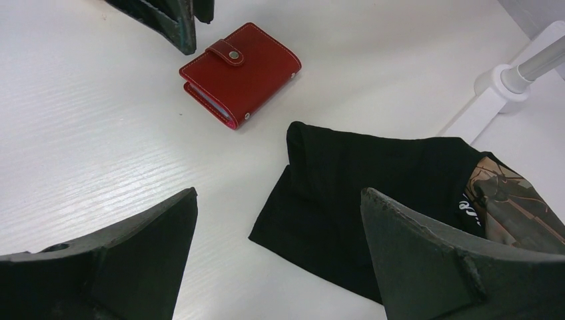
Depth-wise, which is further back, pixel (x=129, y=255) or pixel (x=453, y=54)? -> Pixel (x=453, y=54).
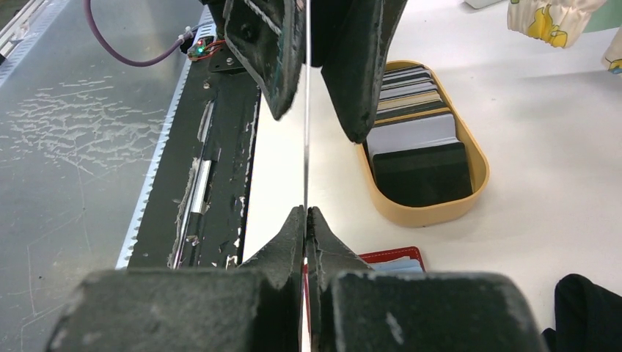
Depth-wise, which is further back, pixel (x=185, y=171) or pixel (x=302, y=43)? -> Pixel (x=185, y=171).
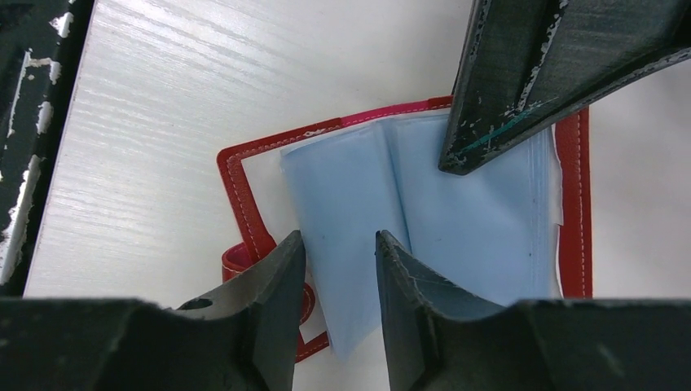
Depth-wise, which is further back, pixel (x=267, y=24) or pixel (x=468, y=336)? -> Pixel (x=267, y=24).
